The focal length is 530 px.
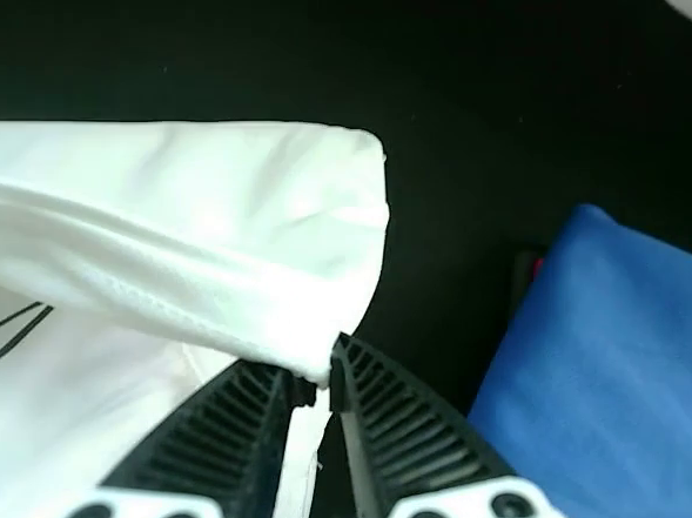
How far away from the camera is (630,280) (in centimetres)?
20.0

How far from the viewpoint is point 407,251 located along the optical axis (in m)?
0.259

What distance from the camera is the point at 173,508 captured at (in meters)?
0.073

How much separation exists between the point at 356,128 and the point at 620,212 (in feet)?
0.482

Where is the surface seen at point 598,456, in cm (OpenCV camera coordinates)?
(8.0, 6.2, 17.1)

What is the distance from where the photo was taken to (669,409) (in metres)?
0.180

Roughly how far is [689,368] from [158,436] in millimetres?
180

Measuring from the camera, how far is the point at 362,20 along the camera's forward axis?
27.0cm

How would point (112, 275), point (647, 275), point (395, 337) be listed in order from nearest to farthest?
point (112, 275)
point (647, 275)
point (395, 337)

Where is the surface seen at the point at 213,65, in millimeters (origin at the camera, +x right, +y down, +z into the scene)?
(-63, -92, 251)

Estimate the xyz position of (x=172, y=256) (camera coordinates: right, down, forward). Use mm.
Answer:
(-41, -1, 124)

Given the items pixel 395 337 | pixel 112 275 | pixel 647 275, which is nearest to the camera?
pixel 112 275

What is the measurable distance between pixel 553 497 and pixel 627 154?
200 mm

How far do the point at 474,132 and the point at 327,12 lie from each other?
0.095 m

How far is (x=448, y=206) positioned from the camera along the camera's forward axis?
0.266 m

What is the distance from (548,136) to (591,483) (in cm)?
17.8

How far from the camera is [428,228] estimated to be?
0.862 feet

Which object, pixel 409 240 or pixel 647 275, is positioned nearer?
pixel 647 275

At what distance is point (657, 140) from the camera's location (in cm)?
29.5

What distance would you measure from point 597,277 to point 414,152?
10.6cm

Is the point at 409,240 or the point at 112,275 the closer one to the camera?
the point at 112,275

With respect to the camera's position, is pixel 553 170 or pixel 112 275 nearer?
pixel 112 275

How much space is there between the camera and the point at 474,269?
0.868 ft
